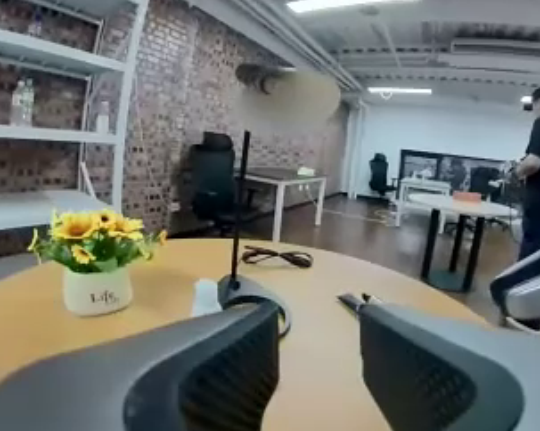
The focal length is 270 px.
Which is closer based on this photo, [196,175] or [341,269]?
[341,269]

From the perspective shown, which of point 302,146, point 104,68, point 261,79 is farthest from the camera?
point 302,146

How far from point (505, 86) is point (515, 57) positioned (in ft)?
6.916

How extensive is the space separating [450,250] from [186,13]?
417.2cm

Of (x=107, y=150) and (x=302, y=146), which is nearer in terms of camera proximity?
(x=107, y=150)

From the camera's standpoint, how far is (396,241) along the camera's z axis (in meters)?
3.398

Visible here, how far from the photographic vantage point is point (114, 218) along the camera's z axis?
1.492 ft

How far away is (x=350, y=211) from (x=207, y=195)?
10.922 ft

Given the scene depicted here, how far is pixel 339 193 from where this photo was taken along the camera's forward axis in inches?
231.04

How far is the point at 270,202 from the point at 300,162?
102.8 cm

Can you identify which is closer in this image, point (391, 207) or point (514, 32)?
point (514, 32)

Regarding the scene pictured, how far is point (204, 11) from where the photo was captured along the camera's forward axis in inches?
91.14

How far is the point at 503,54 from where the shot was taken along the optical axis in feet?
7.328

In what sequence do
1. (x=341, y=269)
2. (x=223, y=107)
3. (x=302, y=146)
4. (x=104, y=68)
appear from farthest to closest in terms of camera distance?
(x=302, y=146) → (x=223, y=107) → (x=104, y=68) → (x=341, y=269)

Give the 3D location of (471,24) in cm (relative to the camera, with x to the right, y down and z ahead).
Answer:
(253.0, -240.9, 227.1)

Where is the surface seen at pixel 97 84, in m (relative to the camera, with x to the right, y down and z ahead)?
(-1.349, -0.922, 1.765)

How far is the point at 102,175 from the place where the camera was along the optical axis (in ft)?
6.807

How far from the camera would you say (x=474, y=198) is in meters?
2.160

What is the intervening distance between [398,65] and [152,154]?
3957 mm

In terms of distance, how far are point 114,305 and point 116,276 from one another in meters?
0.053

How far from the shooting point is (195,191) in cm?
253.3

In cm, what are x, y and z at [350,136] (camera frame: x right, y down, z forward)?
(168.9, -167.5, 535.0)

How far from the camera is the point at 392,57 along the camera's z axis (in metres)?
3.617
